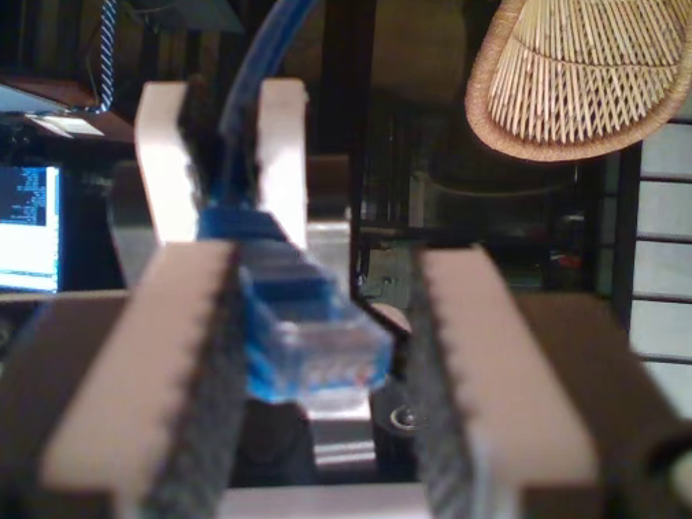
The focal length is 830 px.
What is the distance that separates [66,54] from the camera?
162.6 cm

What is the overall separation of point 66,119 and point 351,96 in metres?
0.871

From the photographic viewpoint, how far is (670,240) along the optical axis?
231.3 cm

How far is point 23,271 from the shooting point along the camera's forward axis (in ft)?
6.441

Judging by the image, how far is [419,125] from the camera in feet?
8.548

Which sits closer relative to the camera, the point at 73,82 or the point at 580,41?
the point at 73,82

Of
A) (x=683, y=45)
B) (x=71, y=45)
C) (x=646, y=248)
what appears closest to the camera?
(x=71, y=45)

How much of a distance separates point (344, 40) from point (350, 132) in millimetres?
262

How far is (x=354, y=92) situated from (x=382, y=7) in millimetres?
322

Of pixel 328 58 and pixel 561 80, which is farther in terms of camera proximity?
pixel 328 58

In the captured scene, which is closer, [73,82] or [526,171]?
[73,82]

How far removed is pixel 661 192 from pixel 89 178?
5.028 ft

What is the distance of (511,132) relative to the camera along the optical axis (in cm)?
200.2

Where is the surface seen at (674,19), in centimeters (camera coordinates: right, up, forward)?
(76.0, 55.4, 196.0)

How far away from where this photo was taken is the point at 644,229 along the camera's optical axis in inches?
91.76

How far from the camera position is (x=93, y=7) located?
166.9cm

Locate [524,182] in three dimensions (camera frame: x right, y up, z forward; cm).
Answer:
(54.5, 23.5, 256.6)

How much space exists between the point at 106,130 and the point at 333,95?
74.2cm

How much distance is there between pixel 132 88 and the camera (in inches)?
76.57

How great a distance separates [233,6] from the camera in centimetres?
186.0

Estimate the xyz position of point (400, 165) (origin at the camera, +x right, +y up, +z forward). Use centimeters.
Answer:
(17.1, 29.6, 261.2)

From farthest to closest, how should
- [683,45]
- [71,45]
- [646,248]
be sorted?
[646,248] → [683,45] → [71,45]

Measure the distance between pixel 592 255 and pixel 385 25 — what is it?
36.85 inches
